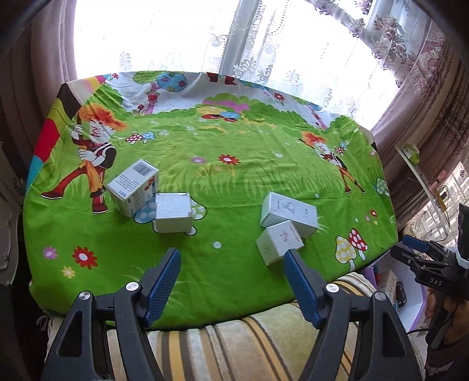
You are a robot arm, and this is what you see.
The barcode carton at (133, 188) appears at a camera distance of 7.9 in.
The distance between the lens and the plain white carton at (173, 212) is 7.9 in.
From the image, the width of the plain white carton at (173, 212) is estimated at 1.7 in.
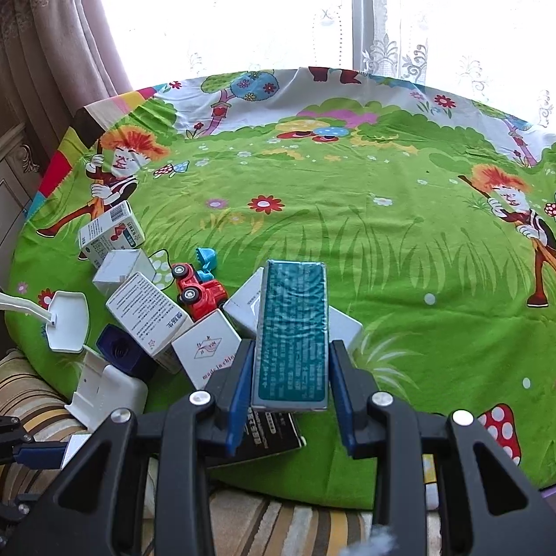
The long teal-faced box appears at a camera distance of 4.4 in.
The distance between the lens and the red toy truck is 7.5 in.
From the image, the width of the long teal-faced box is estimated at 1.2 in.
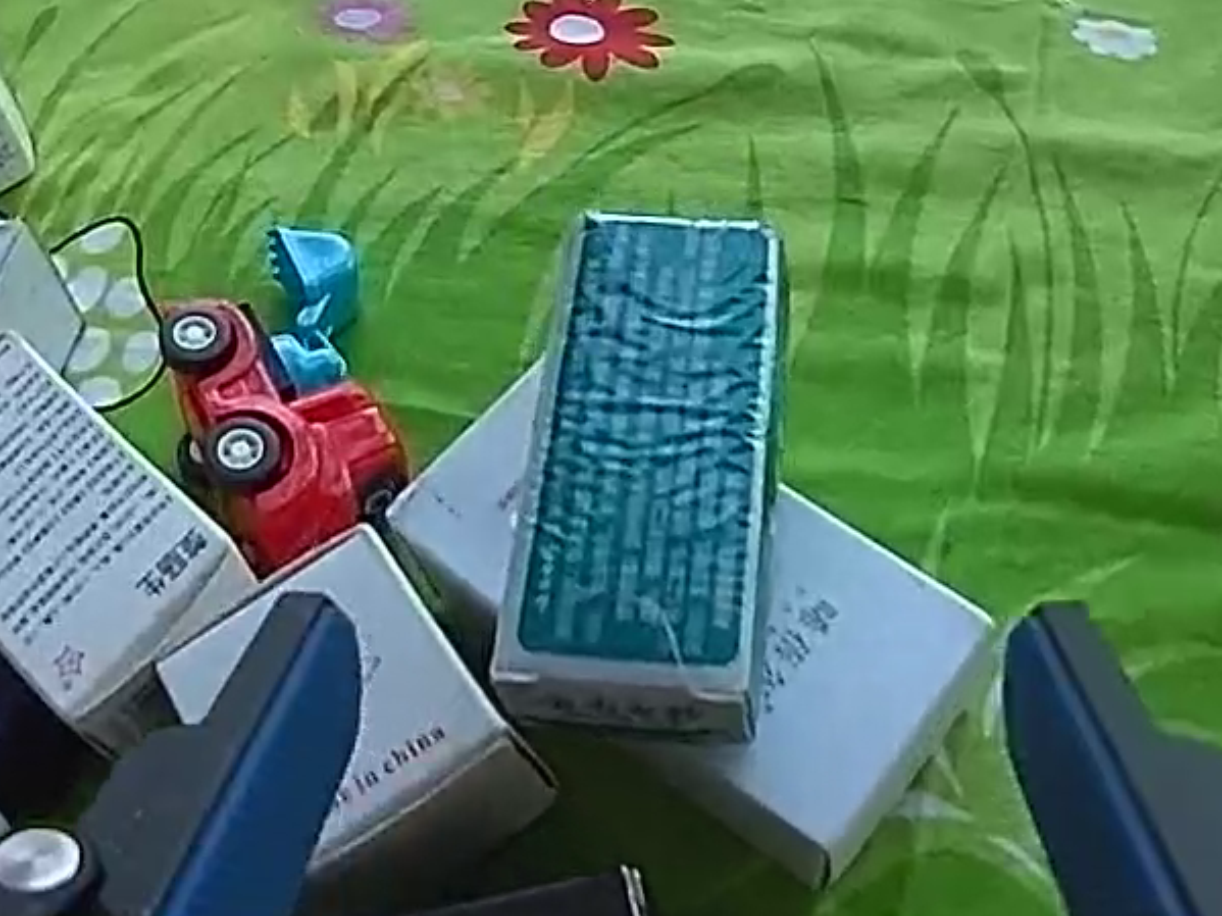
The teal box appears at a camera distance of 6.2 in.
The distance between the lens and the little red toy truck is 7.7 in.
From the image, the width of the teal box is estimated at 1.3 in.
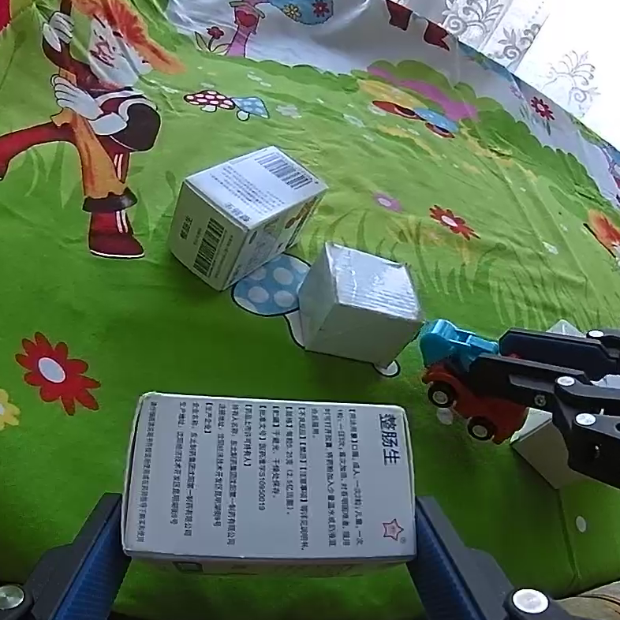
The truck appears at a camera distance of 8.2 in.
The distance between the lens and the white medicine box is 4.2 in.
